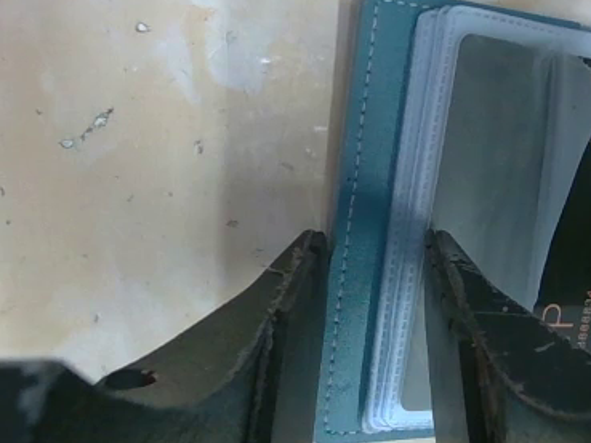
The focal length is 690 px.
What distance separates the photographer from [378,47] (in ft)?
0.480

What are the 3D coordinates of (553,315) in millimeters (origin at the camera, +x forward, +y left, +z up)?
(171, -65, -24)

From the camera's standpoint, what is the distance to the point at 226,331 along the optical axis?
92 mm

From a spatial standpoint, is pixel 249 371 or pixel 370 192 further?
pixel 370 192

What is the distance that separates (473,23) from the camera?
0.486ft

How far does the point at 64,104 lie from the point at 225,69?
1.22 inches

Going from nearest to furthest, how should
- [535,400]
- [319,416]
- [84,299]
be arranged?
[535,400] → [84,299] → [319,416]

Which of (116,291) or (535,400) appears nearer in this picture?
(535,400)

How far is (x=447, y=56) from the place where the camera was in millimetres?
148

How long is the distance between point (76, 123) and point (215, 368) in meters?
0.073

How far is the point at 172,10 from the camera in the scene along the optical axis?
0.444ft

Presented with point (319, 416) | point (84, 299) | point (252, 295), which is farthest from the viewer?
point (319, 416)

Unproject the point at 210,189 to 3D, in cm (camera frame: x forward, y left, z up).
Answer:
(14.5, 1.7, 0.7)

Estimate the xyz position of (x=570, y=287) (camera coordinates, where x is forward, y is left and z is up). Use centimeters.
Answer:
(17.1, -7.0, -1.7)

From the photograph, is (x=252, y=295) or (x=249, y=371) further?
(x=252, y=295)

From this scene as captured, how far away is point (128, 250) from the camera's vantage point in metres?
0.143

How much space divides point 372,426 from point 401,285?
0.035m

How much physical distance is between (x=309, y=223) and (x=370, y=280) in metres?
0.020

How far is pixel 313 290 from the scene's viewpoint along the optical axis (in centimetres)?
12.3

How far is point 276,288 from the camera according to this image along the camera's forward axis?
10.8cm

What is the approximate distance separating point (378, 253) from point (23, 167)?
7.5 centimetres

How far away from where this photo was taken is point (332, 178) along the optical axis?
153 mm

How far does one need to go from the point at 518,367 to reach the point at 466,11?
9.5 centimetres
